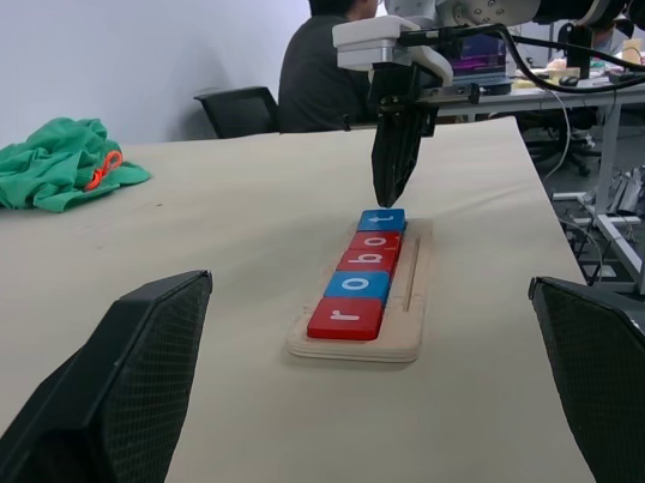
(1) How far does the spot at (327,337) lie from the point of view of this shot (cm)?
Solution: It's about 21.1 cm away.
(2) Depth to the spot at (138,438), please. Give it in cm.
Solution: 6.4 cm.
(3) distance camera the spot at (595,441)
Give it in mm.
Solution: Approximately 73 mm.
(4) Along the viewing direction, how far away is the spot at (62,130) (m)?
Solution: The camera is 0.583 m from the spot at (62,130).
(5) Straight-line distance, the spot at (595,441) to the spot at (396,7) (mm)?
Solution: Straight line: 335 mm.
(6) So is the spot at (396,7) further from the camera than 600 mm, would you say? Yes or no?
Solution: No.
